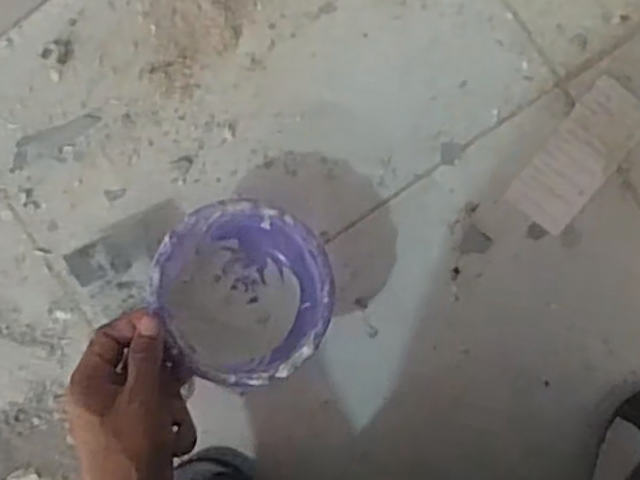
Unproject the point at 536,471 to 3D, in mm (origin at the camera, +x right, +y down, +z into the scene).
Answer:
(159, 170, 578)

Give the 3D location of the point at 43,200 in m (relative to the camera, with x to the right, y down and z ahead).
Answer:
(-0.222, -0.032, 0.612)

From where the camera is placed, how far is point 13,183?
2.010ft

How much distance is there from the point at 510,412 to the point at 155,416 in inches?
10.29

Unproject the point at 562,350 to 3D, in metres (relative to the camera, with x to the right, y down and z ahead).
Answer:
(0.180, 0.082, 0.586)

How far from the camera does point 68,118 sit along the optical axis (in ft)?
1.99

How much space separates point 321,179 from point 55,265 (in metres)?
0.23

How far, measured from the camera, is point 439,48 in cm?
58.2

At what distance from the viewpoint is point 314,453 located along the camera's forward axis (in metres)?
0.59

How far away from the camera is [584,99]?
57.6cm

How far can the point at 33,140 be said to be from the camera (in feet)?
2.00

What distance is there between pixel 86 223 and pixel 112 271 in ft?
0.19

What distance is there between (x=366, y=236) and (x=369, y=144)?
70 mm

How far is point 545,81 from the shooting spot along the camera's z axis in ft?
1.90

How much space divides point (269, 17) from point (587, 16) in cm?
23.3

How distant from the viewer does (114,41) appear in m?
0.60

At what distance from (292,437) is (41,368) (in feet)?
0.70

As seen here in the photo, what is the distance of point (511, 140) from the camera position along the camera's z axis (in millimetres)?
580
